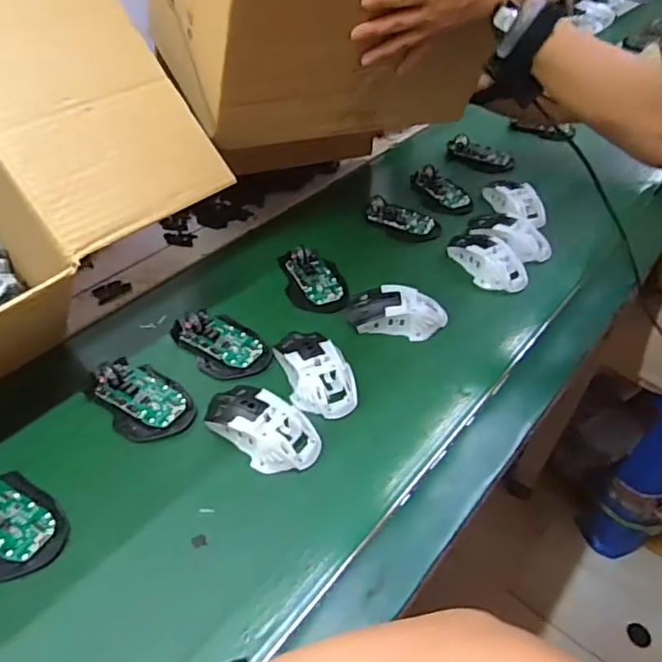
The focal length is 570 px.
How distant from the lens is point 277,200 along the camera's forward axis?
33.01 inches

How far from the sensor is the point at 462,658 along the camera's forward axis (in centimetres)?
32.1

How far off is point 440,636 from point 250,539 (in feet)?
0.600

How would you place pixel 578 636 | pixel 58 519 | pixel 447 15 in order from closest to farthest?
1. pixel 58 519
2. pixel 447 15
3. pixel 578 636

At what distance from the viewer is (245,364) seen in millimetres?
601

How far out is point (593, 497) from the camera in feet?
4.026

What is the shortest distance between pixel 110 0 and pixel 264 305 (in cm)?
33.6

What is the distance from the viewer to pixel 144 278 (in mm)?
705

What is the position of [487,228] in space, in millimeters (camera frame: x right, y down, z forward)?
(207, -135, 755)

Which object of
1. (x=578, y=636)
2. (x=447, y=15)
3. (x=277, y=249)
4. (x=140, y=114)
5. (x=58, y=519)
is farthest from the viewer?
(x=578, y=636)

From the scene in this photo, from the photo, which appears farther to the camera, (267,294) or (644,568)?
(644,568)

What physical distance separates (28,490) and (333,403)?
0.280m

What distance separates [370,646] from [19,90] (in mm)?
506

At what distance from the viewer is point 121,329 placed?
0.634 metres

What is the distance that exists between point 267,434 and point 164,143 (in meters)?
0.288

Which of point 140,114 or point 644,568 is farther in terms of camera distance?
point 644,568

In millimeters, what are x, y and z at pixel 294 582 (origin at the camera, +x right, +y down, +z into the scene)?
(-28, 197, 441)

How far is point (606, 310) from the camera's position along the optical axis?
0.681 meters

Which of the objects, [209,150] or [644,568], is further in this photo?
[644,568]

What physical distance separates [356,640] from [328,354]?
0.925ft

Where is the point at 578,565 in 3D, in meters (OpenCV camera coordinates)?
(0.521, 0.498, 1.192)

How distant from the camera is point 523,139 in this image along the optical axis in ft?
3.496

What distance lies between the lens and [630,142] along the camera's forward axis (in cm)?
60.9
